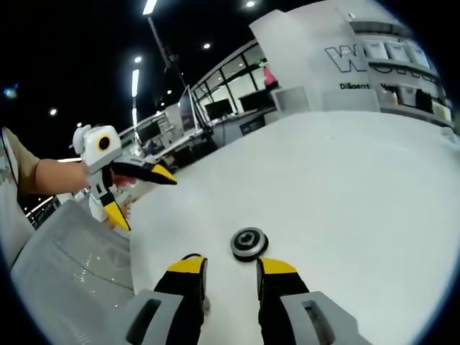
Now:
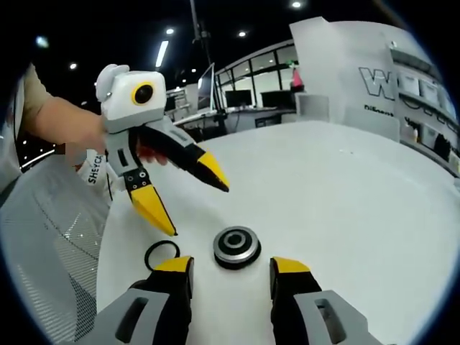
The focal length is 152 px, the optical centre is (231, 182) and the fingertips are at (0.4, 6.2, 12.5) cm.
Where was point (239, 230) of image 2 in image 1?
[249, 230]
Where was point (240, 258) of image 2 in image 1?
[252, 252]
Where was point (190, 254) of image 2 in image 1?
[204, 256]
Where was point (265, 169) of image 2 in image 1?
[260, 174]
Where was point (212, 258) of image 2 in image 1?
[231, 255]
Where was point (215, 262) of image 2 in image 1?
[234, 258]
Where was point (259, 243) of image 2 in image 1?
[265, 237]
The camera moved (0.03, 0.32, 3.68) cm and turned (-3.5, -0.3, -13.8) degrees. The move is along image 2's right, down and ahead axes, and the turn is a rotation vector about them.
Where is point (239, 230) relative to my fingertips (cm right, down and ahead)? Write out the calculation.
In image 1: (249, 230)
Lens distortion: small
With the camera's turn undone = (249, 230) rotated by (3.5, 0.3, 13.8) degrees = (239, 223)
Disparity in y = 223 - 230 = -7 px, too small to triangulate
Depth ≈ 14.2 cm
Right of the camera = (x - centre x) · depth / focal length = (239 - 231) · 14.2 / 152 = 0.7 cm
Down from the camera = (y - centre y) · depth / focal length = (230 - 182) · 14.2 / 152 = 4.5 cm
Offset = (right, down, depth) - fingertips = (0.7, 4.5, 14.2) - (0.4, 6.2, 12.5) = (0.3, -1.7, 1.7) cm
Would closing now pinch that exact spot? no
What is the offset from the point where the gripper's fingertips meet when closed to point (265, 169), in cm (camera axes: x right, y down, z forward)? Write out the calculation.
In image 1: (260, 174)
Lens distortion: small
With the camera's turn undone = (260, 174) rotated by (3.5, 0.3, 13.8) degrees = (263, 172)
Disparity in y = 172 - 169 = 3 px, too small to triangulate
Depth ≈ 29.8 cm
Right of the camera ≈ 6.8 cm
Down from the camera ≈ -2.7 cm
Offset = (right, down, depth) - fingertips = (6.8, -2.7, 29.8) - (0.4, 6.2, 12.5) = (6.4, -8.9, 17.3) cm
Would closing now pinch that exact spot? no
